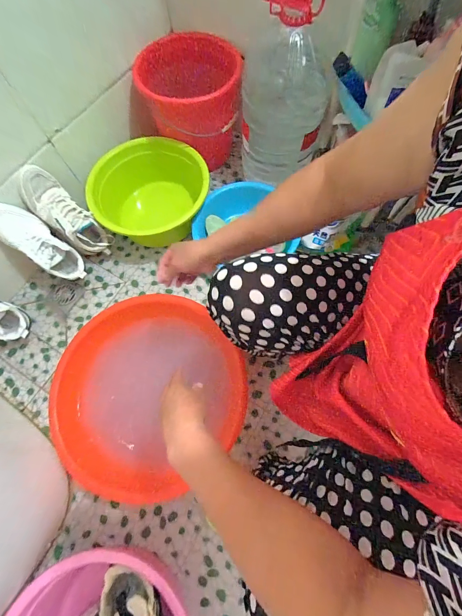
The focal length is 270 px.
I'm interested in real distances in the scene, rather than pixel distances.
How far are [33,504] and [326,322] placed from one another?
2.321ft

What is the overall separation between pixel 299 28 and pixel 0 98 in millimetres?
744

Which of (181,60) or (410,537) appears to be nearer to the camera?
(410,537)

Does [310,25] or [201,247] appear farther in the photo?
[310,25]

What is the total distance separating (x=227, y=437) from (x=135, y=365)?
320mm

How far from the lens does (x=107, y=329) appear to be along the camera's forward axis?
0.718m

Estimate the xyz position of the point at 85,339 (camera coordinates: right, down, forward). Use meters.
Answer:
(-0.378, 0.081, 0.698)

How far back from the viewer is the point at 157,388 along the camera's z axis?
0.754 meters

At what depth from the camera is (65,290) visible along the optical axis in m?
0.928

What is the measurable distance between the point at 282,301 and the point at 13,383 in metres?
0.903

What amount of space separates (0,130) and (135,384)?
0.778m

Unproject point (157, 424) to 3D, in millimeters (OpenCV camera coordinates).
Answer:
(-197, 311, 720)

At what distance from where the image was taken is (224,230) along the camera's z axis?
0.424m

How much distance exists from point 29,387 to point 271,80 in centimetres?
112.7

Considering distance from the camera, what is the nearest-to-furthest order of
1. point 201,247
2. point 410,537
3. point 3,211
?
point 410,537 → point 201,247 → point 3,211

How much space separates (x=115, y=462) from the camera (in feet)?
2.064

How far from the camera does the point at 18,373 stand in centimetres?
82.9

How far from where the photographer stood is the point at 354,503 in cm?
32.0

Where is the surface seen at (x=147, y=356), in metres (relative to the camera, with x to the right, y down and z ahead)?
(-0.234, 0.137, 0.757)

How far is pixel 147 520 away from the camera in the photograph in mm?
695

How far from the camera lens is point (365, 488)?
335 millimetres

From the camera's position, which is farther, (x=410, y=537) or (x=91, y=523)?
(x=91, y=523)

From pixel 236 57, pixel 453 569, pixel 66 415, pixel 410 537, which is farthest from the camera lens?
pixel 236 57
